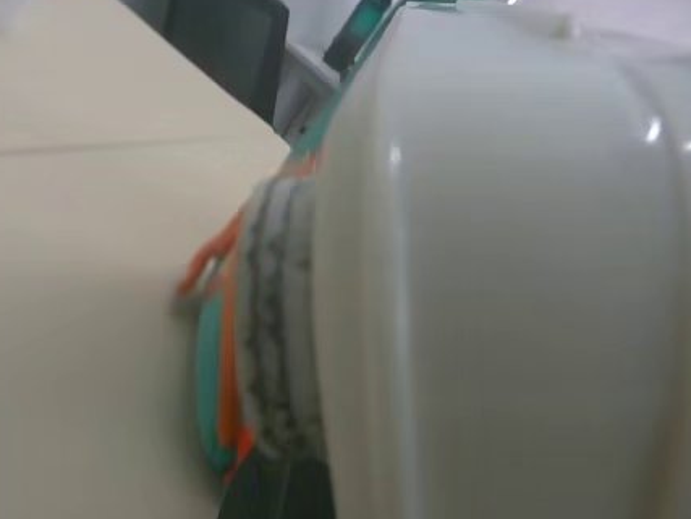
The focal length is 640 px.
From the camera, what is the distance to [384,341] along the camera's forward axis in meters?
0.05

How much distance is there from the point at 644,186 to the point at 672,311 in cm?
1.2

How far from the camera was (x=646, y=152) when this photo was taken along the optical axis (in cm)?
5.9

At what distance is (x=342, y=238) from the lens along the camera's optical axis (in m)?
0.06

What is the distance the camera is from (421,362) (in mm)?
54

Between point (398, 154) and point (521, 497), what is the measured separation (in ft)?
0.10

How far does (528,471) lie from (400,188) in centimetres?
2.7

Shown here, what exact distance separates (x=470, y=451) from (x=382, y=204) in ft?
0.07

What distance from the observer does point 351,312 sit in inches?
2.18

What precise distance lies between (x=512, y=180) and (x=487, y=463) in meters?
0.03

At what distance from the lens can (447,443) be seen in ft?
0.17

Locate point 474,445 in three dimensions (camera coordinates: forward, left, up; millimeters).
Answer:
(53, -11, -16)

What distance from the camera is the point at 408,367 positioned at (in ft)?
0.17

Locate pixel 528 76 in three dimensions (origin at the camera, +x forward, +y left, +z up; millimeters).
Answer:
(66, -19, 19)

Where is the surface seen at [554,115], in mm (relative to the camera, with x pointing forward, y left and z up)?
(62, -20, 14)

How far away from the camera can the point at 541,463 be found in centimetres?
5.3

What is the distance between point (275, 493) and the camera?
0.213ft
